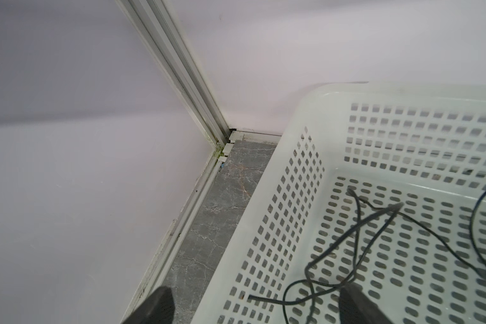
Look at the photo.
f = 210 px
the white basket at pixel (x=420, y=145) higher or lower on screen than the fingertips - higher
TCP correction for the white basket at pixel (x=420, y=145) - right: 0.178 m and up: 0.015 m
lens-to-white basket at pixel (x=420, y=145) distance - 0.223 m
